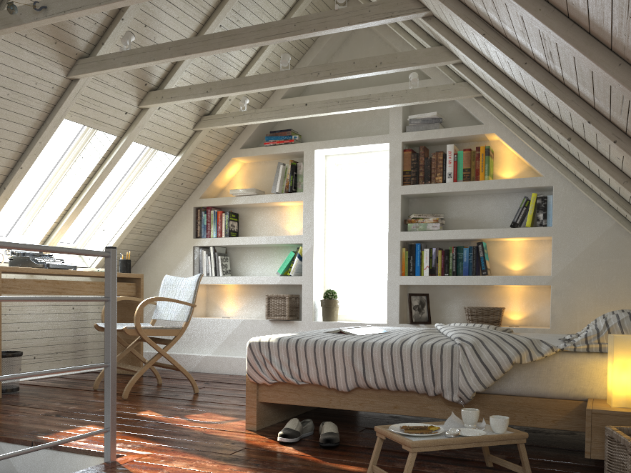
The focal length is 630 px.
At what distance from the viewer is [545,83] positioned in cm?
206

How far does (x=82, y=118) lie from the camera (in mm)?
4015

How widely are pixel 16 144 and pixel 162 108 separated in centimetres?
100

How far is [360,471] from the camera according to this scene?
2243 millimetres

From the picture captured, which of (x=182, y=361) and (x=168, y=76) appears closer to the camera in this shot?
(x=168, y=76)

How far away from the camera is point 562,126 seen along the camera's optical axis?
2598mm

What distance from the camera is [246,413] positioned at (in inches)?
115

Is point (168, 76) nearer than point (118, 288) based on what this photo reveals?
Yes

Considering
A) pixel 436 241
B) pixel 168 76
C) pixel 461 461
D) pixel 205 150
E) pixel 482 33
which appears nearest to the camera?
pixel 482 33

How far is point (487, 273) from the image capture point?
14.3 feet

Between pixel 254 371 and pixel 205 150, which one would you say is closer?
pixel 254 371

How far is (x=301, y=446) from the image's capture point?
2.60m

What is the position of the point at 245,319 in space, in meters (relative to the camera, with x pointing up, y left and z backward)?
(-0.68, 0.58, -5.14)

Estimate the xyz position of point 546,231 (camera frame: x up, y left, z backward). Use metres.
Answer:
(0.03, -1.52, -4.18)

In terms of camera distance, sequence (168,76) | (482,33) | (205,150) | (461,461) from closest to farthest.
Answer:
(482,33) → (461,461) → (168,76) → (205,150)

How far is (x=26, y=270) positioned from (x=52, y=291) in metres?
0.29

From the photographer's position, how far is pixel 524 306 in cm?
438

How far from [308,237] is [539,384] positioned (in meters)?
2.74

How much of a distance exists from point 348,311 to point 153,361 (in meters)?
1.73

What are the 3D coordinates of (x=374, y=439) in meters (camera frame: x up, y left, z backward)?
(-0.91, -0.27, -2.74)

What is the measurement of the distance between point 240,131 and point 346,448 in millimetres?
3250

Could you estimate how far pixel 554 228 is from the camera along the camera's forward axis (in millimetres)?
4158

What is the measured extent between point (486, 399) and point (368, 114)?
9.83ft
